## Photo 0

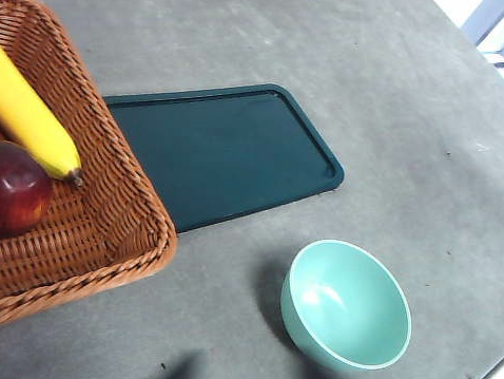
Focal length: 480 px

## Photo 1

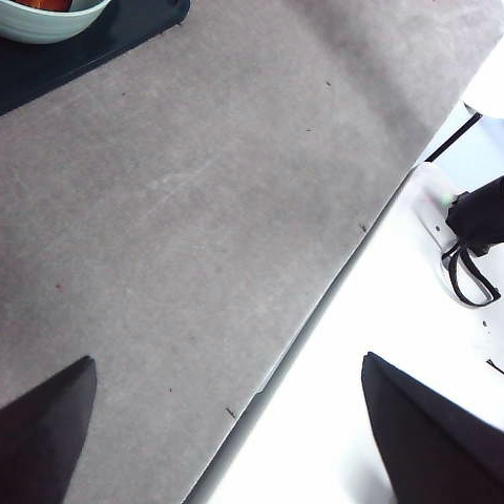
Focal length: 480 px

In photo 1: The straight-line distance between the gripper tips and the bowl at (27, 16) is 26.4 cm.
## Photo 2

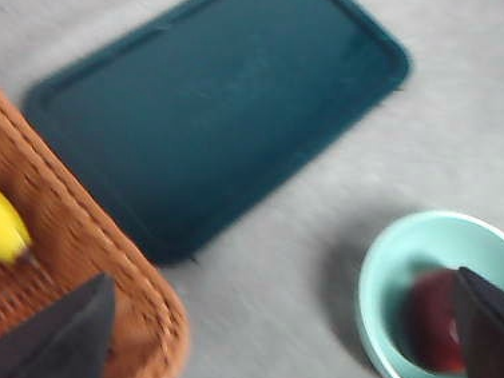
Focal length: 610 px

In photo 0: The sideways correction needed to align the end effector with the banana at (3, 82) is 19.3 cm to the left.
